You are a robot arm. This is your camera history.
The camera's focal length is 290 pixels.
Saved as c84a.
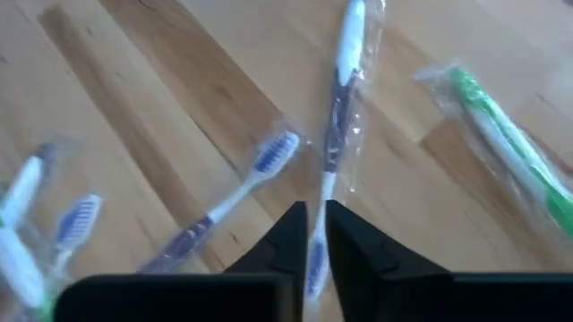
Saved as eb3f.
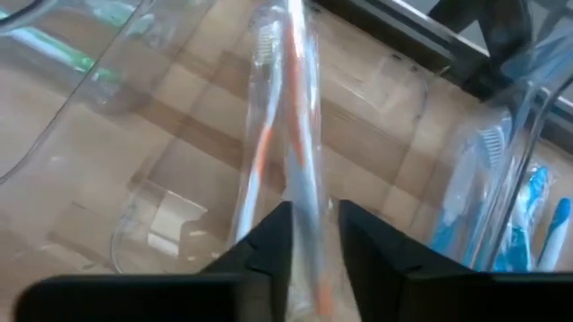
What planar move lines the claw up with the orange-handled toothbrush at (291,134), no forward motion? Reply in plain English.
Slide 1.2 centimetres left and 0.6 centimetres up.
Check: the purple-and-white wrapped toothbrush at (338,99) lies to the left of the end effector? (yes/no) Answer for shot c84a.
No
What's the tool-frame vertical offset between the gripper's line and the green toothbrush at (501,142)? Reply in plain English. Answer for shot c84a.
About 1.3 centimetres up.
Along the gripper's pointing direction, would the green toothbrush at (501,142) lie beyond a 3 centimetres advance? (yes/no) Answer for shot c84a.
Yes
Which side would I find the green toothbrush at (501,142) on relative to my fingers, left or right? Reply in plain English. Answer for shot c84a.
The green toothbrush at (501,142)? right.
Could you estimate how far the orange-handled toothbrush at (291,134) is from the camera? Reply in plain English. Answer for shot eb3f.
I'd estimate 18.8 centimetres.
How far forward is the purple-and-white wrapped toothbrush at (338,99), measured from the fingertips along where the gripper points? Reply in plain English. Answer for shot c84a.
7.4 centimetres in the pointing direction.
